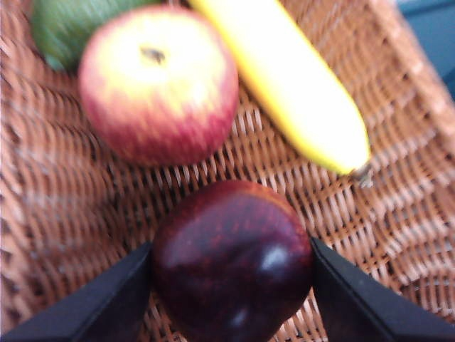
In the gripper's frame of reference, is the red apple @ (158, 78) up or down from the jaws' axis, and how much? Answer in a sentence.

The gripper's vertical error to the red apple @ (158, 78), expressed in its own frame, is 2.4 in up.

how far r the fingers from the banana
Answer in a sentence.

The banana lies roughly 3.6 in from the fingertips.

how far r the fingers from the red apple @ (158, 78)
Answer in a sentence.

The red apple @ (158, 78) lies roughly 2.8 in from the fingertips.

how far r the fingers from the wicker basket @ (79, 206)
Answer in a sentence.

The wicker basket lies roughly 3.1 in from the fingertips.

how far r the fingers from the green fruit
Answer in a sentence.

The green fruit lies roughly 5.3 in from the fingertips.

